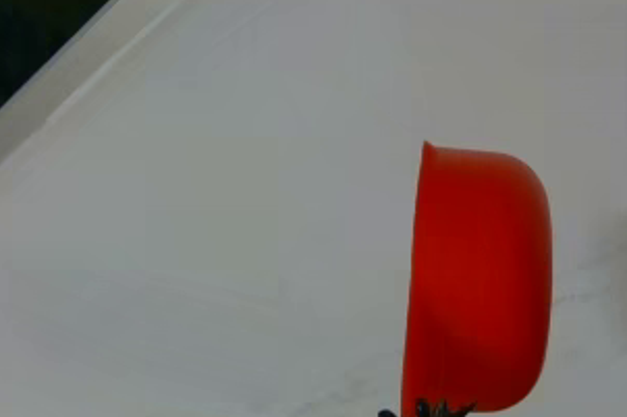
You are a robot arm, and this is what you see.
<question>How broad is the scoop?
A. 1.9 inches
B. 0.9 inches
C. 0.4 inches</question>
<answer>B</answer>
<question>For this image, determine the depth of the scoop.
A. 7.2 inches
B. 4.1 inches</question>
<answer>B</answer>
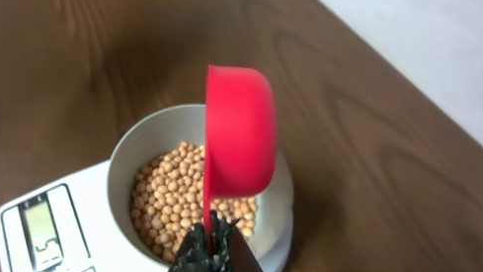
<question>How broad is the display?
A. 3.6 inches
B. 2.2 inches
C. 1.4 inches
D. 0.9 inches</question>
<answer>D</answer>
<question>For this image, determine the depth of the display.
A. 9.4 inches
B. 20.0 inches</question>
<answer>A</answer>
